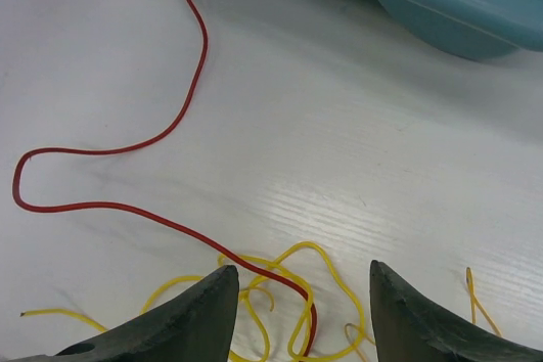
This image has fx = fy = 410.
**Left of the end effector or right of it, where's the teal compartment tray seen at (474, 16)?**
Right, I think.

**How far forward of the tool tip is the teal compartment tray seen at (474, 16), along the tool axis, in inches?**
About 3.8 inches along the axis.

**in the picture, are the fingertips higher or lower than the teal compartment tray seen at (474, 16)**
The fingertips are lower in the picture.

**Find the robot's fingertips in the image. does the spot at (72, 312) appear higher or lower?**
The spot at (72, 312) is lower in the image.

